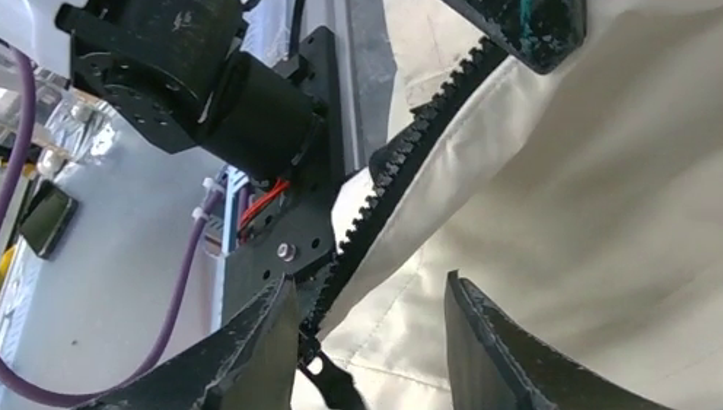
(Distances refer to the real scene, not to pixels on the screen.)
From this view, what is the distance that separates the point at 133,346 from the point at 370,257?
0.348 m

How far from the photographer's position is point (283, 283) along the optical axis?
145 mm

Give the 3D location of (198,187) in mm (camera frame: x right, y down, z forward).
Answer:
(-127, -13, 498)

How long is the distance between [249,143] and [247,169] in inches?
0.92

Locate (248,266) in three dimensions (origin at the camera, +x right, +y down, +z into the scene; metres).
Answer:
(-0.068, 0.037, 0.382)

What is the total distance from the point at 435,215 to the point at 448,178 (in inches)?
0.41

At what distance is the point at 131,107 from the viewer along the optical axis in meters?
0.323

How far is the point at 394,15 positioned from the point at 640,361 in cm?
21.0

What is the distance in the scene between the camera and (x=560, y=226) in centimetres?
20.3

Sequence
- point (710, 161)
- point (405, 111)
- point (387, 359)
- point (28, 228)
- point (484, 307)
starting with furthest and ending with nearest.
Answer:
point (28, 228), point (405, 111), point (387, 359), point (710, 161), point (484, 307)

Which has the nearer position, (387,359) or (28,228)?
(387,359)

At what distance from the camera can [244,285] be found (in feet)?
1.232

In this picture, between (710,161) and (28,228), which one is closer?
(710,161)

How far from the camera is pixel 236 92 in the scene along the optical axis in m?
0.352

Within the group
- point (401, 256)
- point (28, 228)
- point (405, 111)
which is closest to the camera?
point (401, 256)

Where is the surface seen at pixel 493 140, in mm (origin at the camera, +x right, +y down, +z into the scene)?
(31, -15, 149)

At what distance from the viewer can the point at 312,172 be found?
0.372 m

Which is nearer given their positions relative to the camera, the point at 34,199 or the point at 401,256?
the point at 401,256

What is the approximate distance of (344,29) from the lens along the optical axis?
1.476ft

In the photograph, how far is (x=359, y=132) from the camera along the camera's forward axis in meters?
0.378

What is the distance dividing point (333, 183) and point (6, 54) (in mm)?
524

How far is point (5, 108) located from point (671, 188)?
2.399 ft

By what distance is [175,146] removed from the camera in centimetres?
35.1
